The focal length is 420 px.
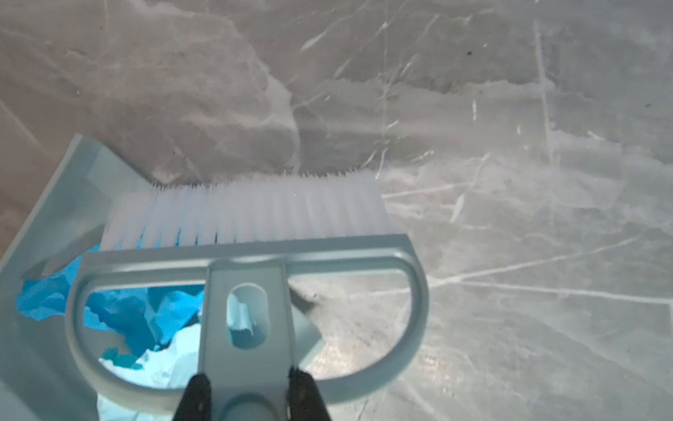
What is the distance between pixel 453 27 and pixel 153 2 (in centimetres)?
12.1

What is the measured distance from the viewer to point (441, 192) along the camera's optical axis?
181 millimetres

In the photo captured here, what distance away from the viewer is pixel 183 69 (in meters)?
0.163

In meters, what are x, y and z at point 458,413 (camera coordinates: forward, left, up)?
(0.205, -0.049, -0.079)

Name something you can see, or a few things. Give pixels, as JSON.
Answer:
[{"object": "white-bristled brush", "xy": [249, 232]}]

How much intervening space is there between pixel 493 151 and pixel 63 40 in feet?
0.607

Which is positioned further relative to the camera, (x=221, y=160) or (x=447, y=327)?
(x=447, y=327)

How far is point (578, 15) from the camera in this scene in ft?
0.552

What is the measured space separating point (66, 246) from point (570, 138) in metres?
0.217

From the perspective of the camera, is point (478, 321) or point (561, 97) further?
point (478, 321)

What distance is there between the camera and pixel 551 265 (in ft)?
0.626

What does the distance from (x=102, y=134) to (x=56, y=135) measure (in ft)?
0.074

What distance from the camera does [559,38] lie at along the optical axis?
6.69 inches

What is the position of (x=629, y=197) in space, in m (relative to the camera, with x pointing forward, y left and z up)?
(0.185, -0.107, 0.007)

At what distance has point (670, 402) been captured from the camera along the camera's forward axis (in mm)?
206

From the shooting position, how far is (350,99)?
0.559 ft

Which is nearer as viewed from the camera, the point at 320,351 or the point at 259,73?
the point at 259,73

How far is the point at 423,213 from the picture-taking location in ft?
0.601
